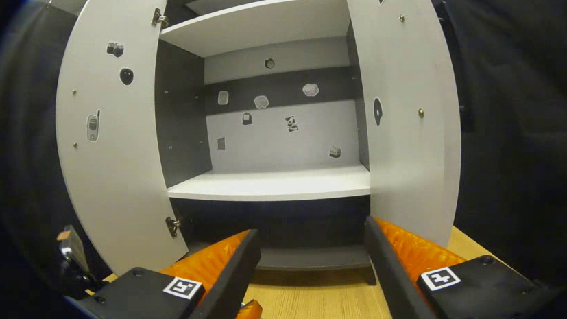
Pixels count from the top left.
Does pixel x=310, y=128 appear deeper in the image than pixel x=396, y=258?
yep
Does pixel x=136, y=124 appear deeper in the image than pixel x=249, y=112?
nope
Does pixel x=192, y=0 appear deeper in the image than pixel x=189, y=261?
yep
